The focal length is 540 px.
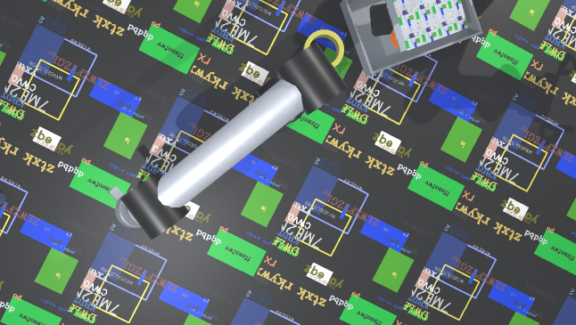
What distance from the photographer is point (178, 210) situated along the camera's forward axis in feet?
3.537

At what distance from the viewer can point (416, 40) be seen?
50.11 inches

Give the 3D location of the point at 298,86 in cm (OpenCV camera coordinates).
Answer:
(1.9, -13.9, 99.0)

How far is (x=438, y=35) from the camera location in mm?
1305

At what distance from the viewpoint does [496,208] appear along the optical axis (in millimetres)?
1464

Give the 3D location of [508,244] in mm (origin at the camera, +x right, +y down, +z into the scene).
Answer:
(596, 221, 1474)

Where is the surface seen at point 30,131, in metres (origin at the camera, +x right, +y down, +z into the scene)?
(-0.654, -0.080, 1.390)

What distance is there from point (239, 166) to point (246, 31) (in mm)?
351

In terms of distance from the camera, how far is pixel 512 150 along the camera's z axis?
1453 mm

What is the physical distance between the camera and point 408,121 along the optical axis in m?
1.433

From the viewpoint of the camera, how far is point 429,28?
1.291 meters

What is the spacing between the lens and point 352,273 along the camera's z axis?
57.51 inches

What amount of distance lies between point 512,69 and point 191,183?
91.8cm

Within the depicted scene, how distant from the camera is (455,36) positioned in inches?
55.79
